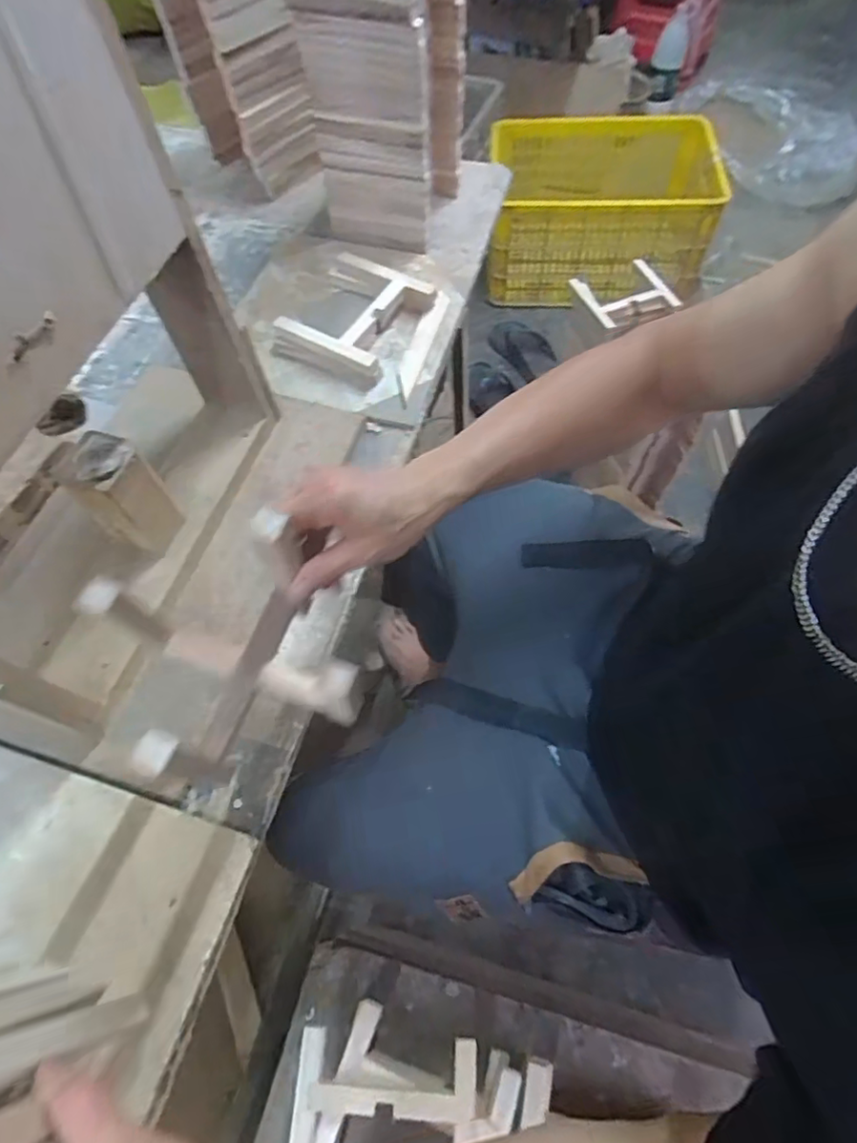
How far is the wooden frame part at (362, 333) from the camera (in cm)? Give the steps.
Endpoints: (273, 321), (420, 376)
True size ≈ 20.8 cm
Size in the image = √((420 − 273)² + (376 − 321)²) = 157 px
Focal length ≈ 590 px
Depth = focal length × true size / size in the image = 590 × 20.8 / 157 = 78.2 cm
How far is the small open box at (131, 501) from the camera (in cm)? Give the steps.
Endpoints: (76, 443), (171, 544)
True size ≈ 13.3 cm
Size in the image = √((171 − 76)² + (544 − 443)²) = 139 px
Depth = focal length × true size / size in the image = 590 × 13.3 / 139 = 56.5 cm
